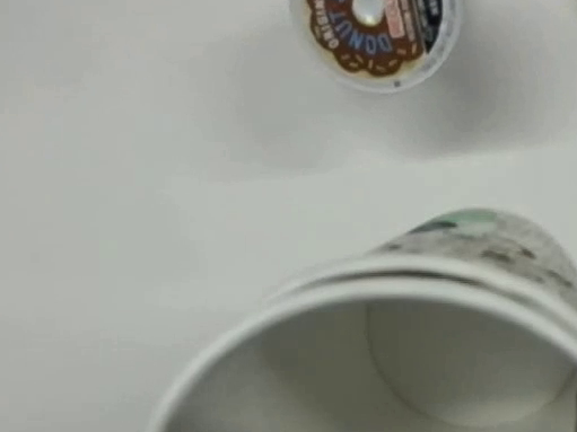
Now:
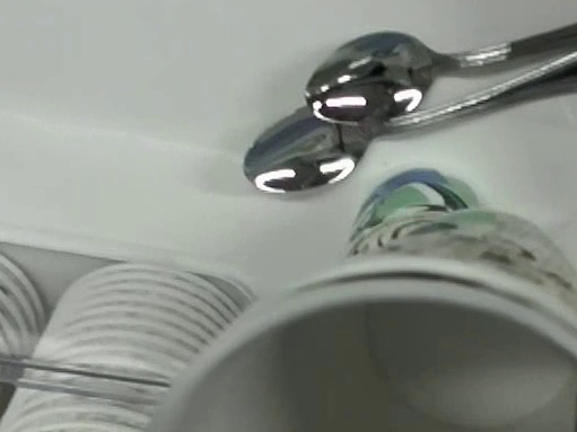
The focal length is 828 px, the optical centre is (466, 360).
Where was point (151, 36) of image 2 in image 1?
[536, 200]
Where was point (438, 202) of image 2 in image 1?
out of view
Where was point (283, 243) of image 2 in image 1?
out of view
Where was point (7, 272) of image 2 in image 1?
out of view
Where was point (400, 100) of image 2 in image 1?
out of view
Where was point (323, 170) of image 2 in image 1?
out of view
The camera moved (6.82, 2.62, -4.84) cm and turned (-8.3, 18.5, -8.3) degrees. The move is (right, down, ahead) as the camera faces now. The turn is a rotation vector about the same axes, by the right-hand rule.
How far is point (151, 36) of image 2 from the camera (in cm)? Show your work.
Match in image 1: (536, 200)
Lens distortion: small
Corrected for the turn = (536, 200) rotated by (8.3, -18.5, 8.3) degrees = (296, 58)
Shift in x = 296 - 151 = 145 px
Pixels from centre = 296 - 466 = -170 px
Depth = (focal length * move right - pixels from centre * move ahead) / shift = (828 * 6.82 - (-170) * (-4.84)) / 145 = (5646.96 - 822.8) / 145 = 4824.16 / 145 = 33.3 cm
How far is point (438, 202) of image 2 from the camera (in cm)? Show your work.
Match in image 1: out of view, so can't triangulate
Depth ≈ 33.3 cm
